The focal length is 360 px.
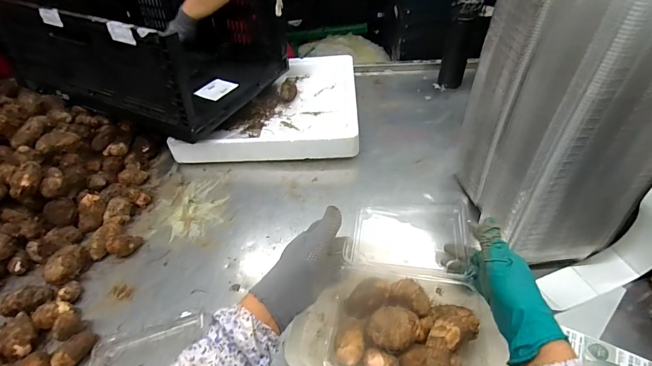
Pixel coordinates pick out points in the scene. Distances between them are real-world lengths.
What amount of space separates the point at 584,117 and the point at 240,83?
790mm

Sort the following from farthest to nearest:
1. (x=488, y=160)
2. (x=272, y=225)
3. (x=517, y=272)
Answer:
(x=272, y=225), (x=488, y=160), (x=517, y=272)

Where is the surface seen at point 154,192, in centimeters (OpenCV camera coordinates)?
(-39.6, 2.2, 82.1)

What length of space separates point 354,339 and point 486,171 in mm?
414

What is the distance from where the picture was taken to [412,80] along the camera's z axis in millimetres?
1110

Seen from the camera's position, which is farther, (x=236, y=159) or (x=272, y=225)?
(x=236, y=159)

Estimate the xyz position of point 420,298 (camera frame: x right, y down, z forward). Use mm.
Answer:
(111, 136, 418)

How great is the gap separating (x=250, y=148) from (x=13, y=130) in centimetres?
48.9

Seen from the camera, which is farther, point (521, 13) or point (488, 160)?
point (488, 160)

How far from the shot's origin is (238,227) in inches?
28.23

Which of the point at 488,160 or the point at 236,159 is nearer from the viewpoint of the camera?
the point at 488,160

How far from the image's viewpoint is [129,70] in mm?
755

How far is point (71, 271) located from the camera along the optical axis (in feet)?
2.133

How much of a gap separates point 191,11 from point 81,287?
0.666 m

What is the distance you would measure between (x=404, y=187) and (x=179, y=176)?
52.4 centimetres

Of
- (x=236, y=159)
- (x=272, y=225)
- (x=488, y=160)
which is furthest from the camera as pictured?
(x=236, y=159)

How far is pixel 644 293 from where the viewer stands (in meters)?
0.603

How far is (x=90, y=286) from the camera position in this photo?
0.659m

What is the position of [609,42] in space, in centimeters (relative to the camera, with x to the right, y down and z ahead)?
(28.9, -14.3, 37.2)

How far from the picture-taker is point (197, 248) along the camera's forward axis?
68.7 centimetres

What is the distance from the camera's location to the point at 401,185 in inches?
30.71

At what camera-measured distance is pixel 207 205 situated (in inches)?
30.09

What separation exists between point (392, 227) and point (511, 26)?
34.3 cm
